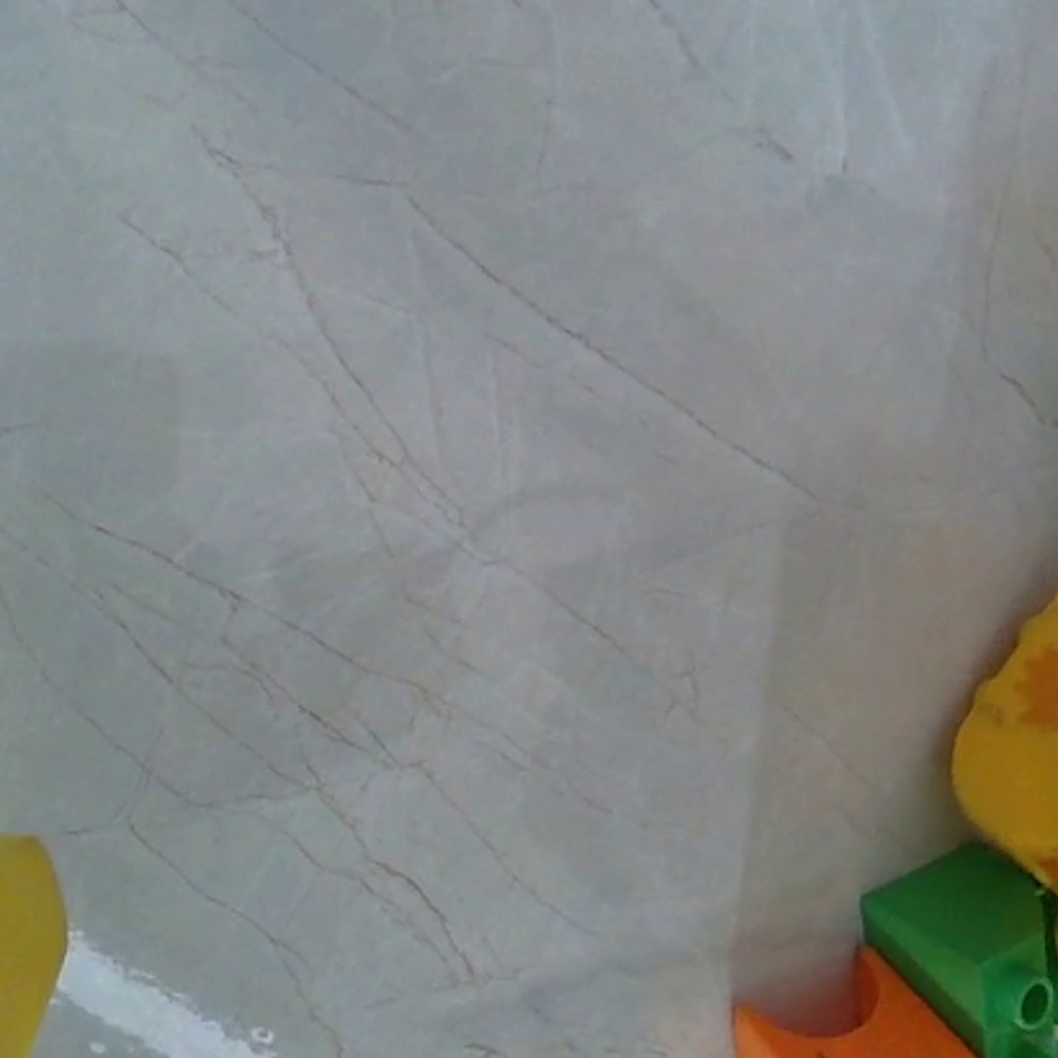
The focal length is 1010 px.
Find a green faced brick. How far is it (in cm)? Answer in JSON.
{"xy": [958, 925], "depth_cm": 18.3}
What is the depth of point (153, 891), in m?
0.138
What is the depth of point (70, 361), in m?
0.129
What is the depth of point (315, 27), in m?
0.139
